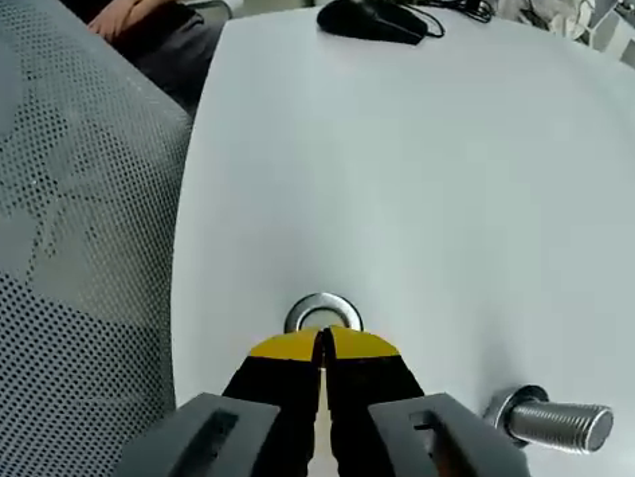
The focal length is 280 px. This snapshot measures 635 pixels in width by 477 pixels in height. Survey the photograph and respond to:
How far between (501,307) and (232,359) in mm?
144

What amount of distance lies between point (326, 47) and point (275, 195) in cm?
16.9

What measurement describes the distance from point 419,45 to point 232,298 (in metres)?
0.282

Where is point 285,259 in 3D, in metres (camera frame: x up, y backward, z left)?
(-0.011, -0.147, 0.017)

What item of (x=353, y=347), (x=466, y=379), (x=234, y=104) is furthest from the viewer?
(x=234, y=104)

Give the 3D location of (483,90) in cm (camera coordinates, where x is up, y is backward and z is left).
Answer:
(12.6, -19.5, -15.1)

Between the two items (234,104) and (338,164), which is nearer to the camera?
(338,164)

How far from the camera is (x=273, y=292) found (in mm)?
141

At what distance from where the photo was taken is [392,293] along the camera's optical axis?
13.8 cm

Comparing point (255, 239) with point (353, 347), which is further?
point (255, 239)

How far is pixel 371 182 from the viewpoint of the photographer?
0.535ft

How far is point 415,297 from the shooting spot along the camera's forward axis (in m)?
0.136

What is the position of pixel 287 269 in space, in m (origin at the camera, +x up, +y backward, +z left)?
(-0.016, -0.145, 0.015)

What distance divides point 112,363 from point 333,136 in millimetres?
201

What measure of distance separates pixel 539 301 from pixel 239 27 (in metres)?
0.385

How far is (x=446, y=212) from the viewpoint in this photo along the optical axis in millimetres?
153

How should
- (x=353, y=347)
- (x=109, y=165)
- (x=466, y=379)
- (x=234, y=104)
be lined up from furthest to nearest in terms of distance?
1. (x=234, y=104)
2. (x=109, y=165)
3. (x=466, y=379)
4. (x=353, y=347)

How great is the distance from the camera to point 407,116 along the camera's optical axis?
0.600 feet

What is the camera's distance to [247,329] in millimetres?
134

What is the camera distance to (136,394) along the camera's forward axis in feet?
0.417

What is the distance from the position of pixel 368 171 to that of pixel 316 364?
0.387 ft

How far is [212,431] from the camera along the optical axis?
2.03 inches

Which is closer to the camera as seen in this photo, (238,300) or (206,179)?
(238,300)
